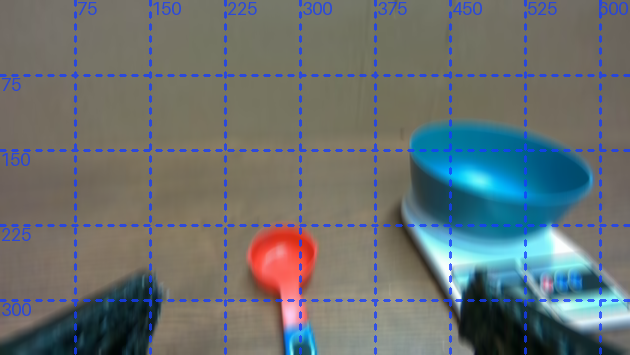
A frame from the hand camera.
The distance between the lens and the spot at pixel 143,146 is 0.583 m.
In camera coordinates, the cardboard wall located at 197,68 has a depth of 0.531 m.
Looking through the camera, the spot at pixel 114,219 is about 0.394 m away.
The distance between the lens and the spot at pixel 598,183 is 0.480 m.
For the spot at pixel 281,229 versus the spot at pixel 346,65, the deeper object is the spot at pixel 346,65.
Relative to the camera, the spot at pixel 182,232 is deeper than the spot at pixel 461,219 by 0.075 m.
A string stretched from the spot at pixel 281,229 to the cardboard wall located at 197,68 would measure 0.351 m.
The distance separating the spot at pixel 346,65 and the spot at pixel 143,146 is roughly 0.394 m.
